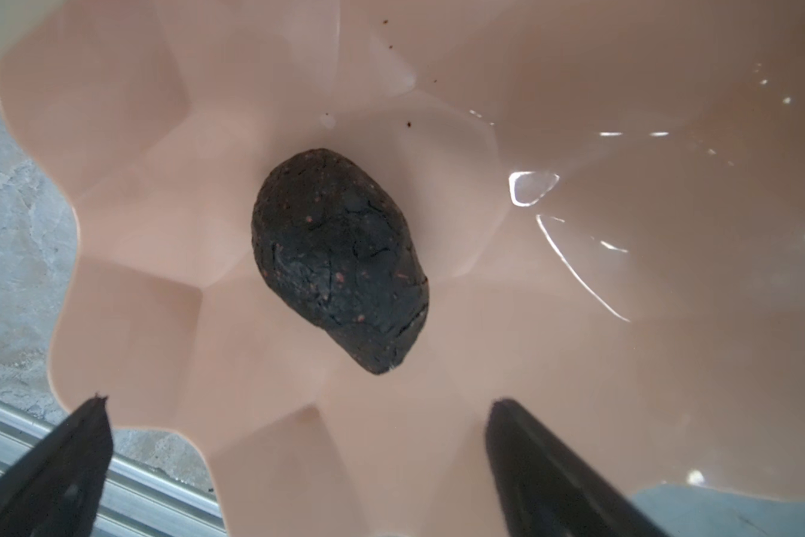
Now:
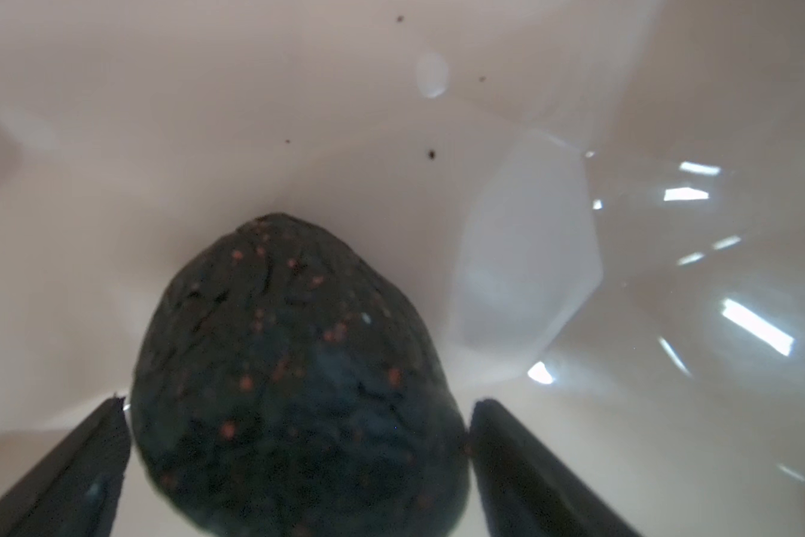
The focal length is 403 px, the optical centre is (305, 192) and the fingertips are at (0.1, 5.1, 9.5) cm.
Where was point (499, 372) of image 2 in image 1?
[454, 271]
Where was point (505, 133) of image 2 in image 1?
[449, 112]
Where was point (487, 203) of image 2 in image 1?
[441, 155]
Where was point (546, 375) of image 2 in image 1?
[482, 271]
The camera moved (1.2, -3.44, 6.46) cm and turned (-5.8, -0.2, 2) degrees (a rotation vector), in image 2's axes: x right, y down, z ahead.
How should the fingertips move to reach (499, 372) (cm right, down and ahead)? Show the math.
Same point in image 1: (454, 271)
Lens distortion: small
With the camera's turn undone = (454, 271) rotated by (5.8, 0.2, -2) degrees = (455, 224)
Shift in y = 224 - 372 = -148 px
Pixels from centre = 224 - 192 = 32 px
Depth = (focal length * move down - pixels from centre * move ahead) / shift = (403 * (-3.44) - 32 * 6.46) / (-148) = (-1386.32 - 206.72) / (-148) = -1593.04 / (-148) = 10.8 cm
Right of the camera ~ 5.2 cm
Down from the camera ~ 4.5 cm
Offset = (right, down, depth) - fingertips = (5.2, 4.5, 10.8) - (0.1, 5.1, 9.5) = (5.1, -0.6, 1.3) cm
Between the fingers? no
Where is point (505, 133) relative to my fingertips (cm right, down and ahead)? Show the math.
Same point in image 1: (449, 112)
Lens distortion: small
With the camera's turn undone = (449, 112) rotated by (5.8, 0.2, -2) degrees = (451, 63)
Shift in y = 63 - 133 = -70 px
Pixels from centre = 63 - 192 = -129 px
Depth = (focal length * move down - pixels from centre * move ahead) / shift = (403 * (-3.44) - (-129) * 6.46) / (-70) = (-1386.32 - (-833.34)) / (-70) = -552.98 / (-70) = 7.9 cm
Right of the camera = (x - centre x) * depth / focal length = (505 - 305) * 7.9 / 403 = 3.9 cm
Down from the camera = (y - centre y) * depth / focal length = (133 - 192) * 7.9 / 403 = -1.2 cm
Offset = (right, down, depth) - fingertips = (3.9, -1.2, 7.9) - (0.1, 5.1, 9.5) = (3.8, -6.3, -1.6) cm
Between the fingers? no
